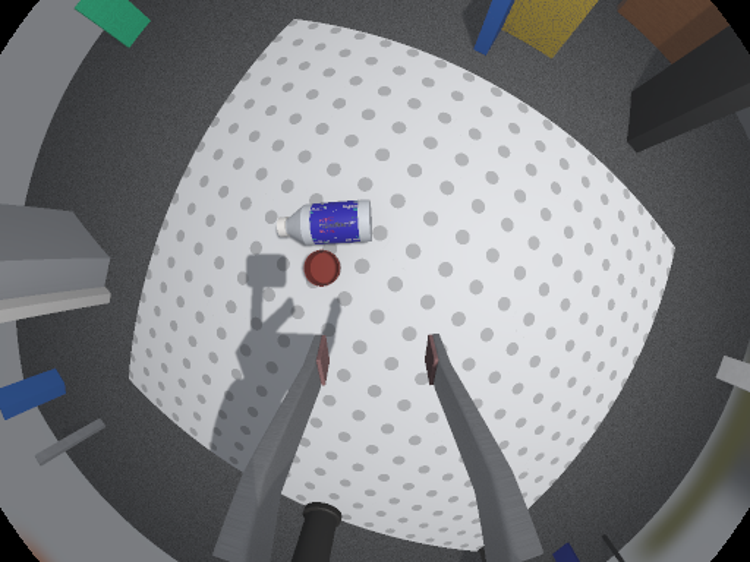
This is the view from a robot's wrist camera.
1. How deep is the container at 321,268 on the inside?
2.3 cm
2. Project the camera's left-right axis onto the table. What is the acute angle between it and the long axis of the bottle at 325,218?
2 degrees
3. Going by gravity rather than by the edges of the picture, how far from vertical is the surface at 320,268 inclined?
89 degrees
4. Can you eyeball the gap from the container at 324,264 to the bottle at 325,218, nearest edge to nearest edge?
0.8 cm
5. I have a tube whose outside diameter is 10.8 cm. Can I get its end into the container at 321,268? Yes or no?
no
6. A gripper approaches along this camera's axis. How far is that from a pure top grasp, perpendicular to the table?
5 degrees
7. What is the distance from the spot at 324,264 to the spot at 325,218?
8.3 cm
